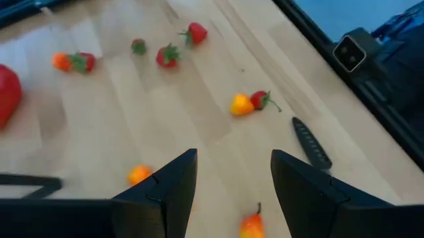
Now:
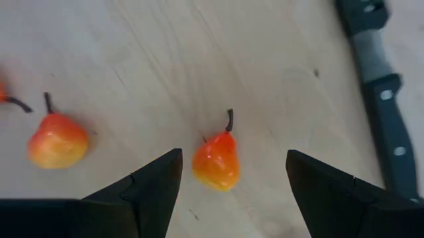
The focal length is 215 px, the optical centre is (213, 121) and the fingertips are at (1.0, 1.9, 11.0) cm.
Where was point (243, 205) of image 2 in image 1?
out of view
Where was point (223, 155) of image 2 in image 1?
[256, 223]
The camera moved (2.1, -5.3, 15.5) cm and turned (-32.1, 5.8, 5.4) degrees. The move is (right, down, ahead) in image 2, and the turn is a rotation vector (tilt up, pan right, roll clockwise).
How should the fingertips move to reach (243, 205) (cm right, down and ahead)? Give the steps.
Same point in image 1: out of view, so can't triangulate
Depth ≈ 15.8 cm
Right of the camera = (x - centre x) · depth / focal length = (243 - 213) · 15.8 / 215 = 2.2 cm
Down from the camera = (y - centre y) · depth / focal length = (205 - 121) · 15.8 / 215 = 6.2 cm
Offset = (right, down, depth) - fingertips = (2.2, 6.2, 15.8) - (1.0, 1.9, 11.0) = (1.2, 4.3, 4.8) cm
Would the fingertips close on that exact spot? no
